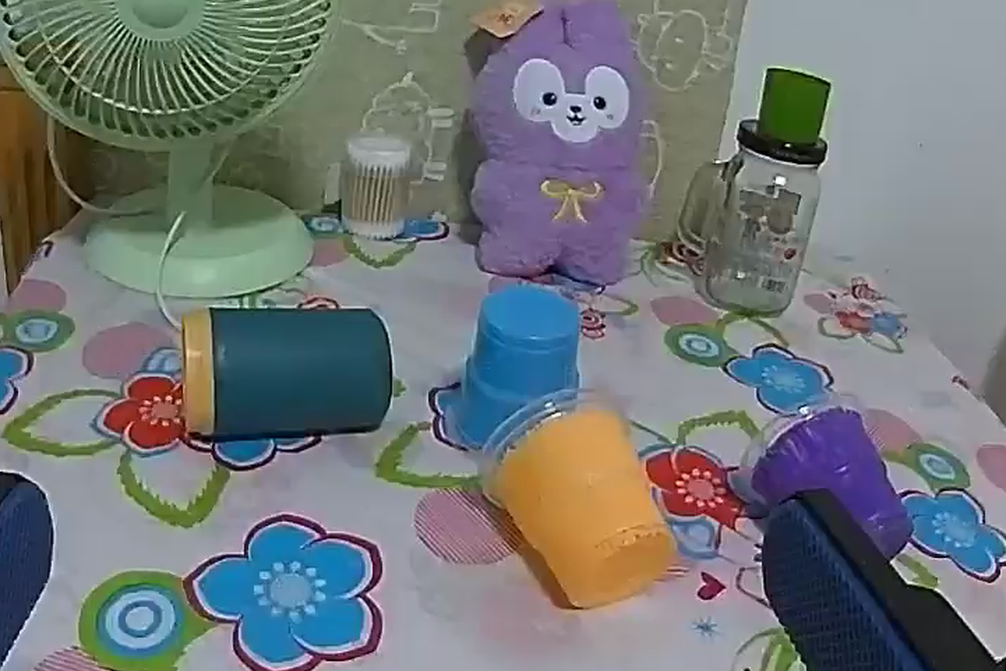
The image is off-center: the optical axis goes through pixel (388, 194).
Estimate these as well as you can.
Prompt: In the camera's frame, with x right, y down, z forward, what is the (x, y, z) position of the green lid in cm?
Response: (28.6, -9.8, 57.6)

